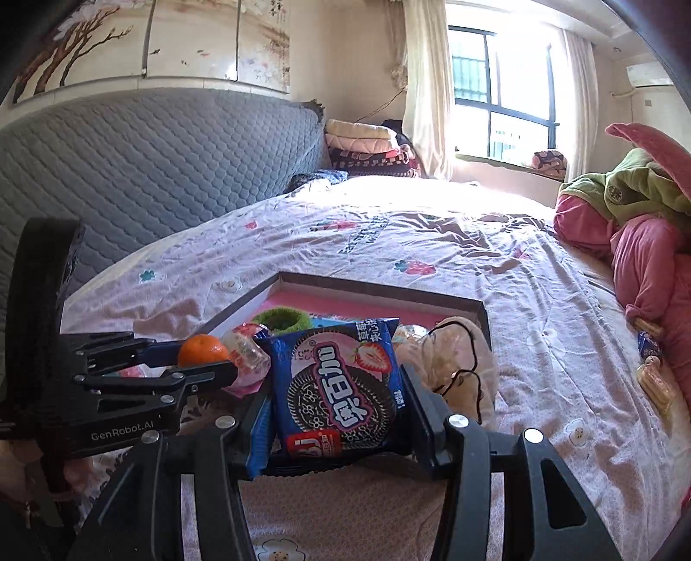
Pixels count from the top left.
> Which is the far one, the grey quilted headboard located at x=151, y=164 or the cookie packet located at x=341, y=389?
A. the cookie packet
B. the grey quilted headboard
B
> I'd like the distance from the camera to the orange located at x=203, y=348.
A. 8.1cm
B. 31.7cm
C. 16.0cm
C
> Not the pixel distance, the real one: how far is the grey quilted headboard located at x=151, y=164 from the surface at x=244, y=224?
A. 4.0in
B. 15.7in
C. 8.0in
B
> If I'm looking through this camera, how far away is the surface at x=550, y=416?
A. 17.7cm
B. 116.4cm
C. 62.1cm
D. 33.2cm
A
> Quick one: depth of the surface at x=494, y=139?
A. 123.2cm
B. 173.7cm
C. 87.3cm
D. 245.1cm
D
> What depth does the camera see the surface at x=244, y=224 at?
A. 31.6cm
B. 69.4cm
B
